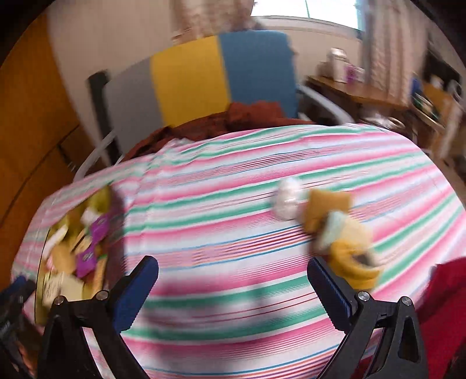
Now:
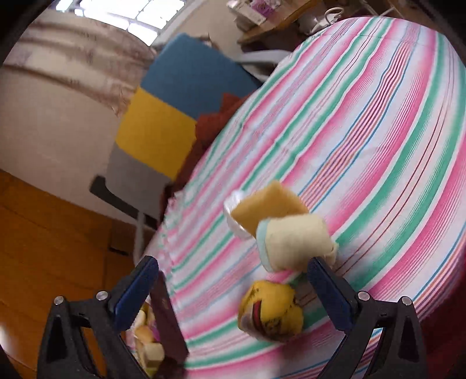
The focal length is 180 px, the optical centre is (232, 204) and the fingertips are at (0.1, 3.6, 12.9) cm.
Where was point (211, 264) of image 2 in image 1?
[222, 222]
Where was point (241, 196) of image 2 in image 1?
[299, 183]
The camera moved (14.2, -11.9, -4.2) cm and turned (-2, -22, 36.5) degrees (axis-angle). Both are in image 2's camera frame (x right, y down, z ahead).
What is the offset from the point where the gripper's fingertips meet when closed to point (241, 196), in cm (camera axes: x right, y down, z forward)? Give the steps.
Match in image 1: (299, 183)
Lens distortion: small
With the camera's turn undone = (299, 183) rotated by (2, 22, -36.5) degrees = (354, 102)
Parallax in x = 354 - 241 = 113 px
Pixels from centre = 354 - 232 = 122 px
Depth = (focal length * move right - pixels from centre * move ahead) / parallax = (180 * 14.2 - 122 * (-4.2)) / 113 = (2556 - (-512.4)) / 113 = 3068.4 / 113 = 27.2 cm
Right of the camera = (x - centre x) * depth / focal length = (241 - 232) * 27.2 / 180 = 1.4 cm
Down from the camera = (y - centre y) * depth / focal length = (196 - 204) * 27.2 / 180 = -1.2 cm
From the fingertips = (right, down, depth) - fingertips = (1.4, -1.2, 27.2) - (0.1, 3.6, 12.9) = (1.3, -4.8, 14.3) cm
Between the fingers? no
